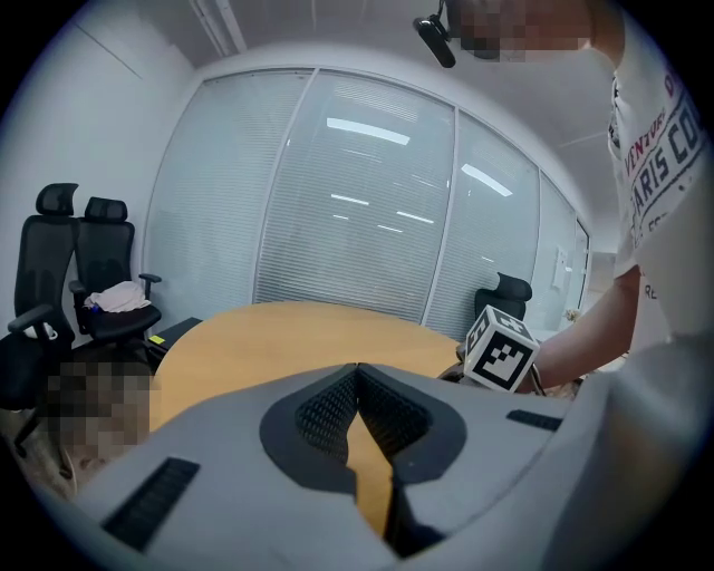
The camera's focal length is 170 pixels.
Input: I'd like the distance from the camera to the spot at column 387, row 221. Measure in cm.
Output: 92.3 cm
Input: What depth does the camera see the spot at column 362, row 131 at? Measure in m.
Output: 0.824 m
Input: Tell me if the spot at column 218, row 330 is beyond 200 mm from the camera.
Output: yes
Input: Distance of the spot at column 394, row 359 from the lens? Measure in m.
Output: 0.468 m
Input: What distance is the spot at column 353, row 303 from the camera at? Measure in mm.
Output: 972 mm
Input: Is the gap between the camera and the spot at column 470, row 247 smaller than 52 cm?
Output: no
